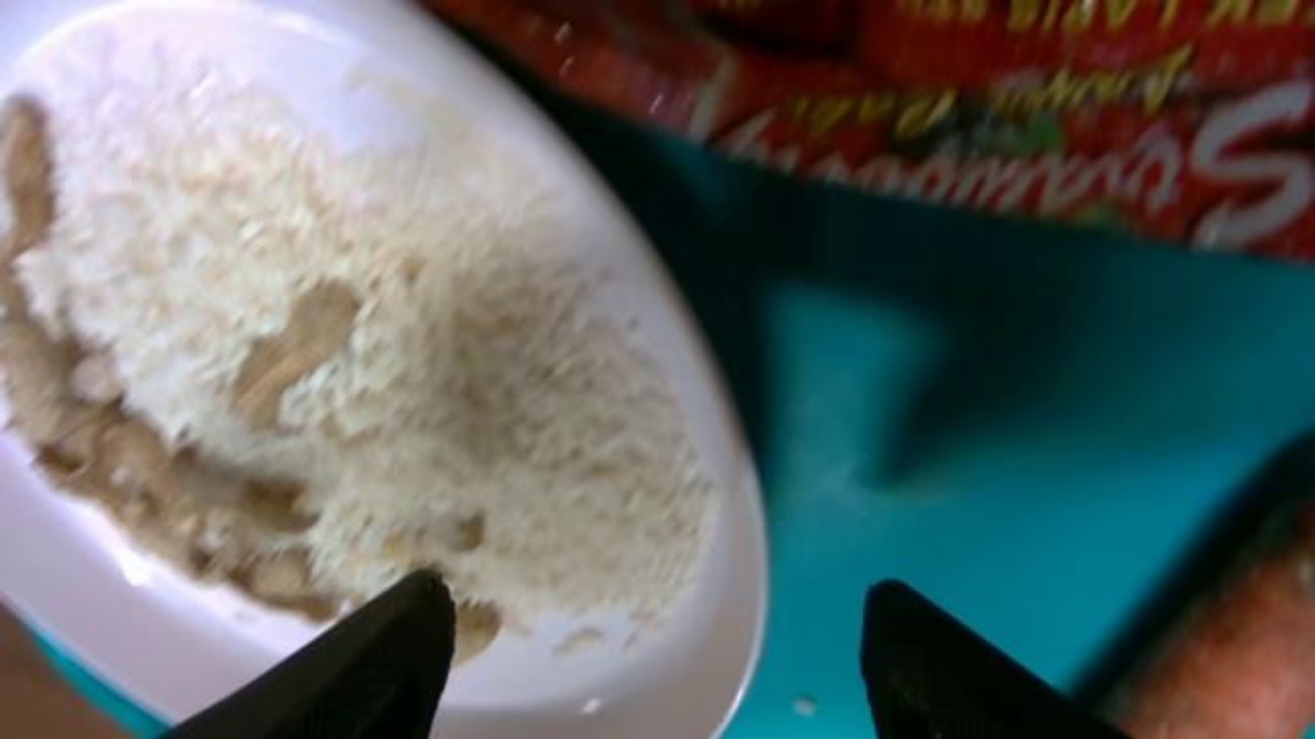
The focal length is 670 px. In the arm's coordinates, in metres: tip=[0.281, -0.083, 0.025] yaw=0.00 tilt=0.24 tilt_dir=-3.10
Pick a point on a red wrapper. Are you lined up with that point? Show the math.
Red wrapper: pixel (1112, 113)
Spot straight below the gripper: (687, 503)
Gap right in the picture ~ 0.043 m
Gap up in the picture ~ 0.067 m
Picture right, in the arm's axes = (cos(yaw), sin(yaw)) = (cos(0.00), sin(0.00)) = (1.000, 0.000)
Picture up, in the arm's axes = (-sin(yaw), cos(yaw)) = (0.000, 1.000)
Move = gap right * picture right + gap up * picture up = 0.043 * (1.000, 0.000) + 0.067 * (0.000, 1.000) = (0.043, 0.067) m
New position = tip + move = (0.281, -0.083) + (0.043, 0.067) = (0.324, -0.016) m
Distance to move = sqrt(0.043**2 + 0.067**2) = 0.080 m
Lined up (within 0.02 m)? 0.080 >= 0.02, so no
